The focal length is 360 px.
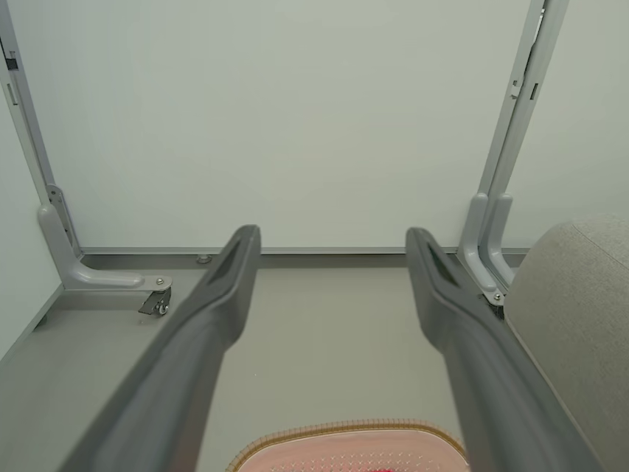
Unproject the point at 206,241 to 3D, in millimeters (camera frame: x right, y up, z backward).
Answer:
(-255, -12, -863)

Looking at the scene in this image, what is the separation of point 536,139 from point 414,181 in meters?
0.29

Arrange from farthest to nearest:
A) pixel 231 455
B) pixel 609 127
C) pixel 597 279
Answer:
pixel 609 127, pixel 231 455, pixel 597 279

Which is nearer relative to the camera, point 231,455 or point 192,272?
point 231,455

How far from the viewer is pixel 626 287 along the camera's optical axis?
1.465ft

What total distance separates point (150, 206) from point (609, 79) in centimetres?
104.1

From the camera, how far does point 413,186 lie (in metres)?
0.83

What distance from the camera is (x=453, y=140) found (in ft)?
2.56

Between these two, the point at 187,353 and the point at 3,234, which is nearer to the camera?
the point at 187,353

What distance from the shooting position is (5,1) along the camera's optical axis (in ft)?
1.85

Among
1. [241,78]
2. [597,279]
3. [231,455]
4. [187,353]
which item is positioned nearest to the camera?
[187,353]

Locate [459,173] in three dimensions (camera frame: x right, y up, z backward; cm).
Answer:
(33.9, 14.6, -82.5)

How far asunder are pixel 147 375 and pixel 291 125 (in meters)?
0.71

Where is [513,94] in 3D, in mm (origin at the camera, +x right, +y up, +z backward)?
(425, 301, -737)

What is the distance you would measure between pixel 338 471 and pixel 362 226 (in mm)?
525

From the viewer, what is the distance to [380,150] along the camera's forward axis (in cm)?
77.7

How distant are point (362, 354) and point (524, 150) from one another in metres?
0.59

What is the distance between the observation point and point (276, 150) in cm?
75.7

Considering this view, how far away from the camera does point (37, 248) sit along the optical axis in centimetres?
65.0

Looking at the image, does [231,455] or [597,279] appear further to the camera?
[231,455]

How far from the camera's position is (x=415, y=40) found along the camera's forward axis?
66.4 centimetres

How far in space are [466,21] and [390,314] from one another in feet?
2.04

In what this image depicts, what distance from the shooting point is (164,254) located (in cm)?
87.2
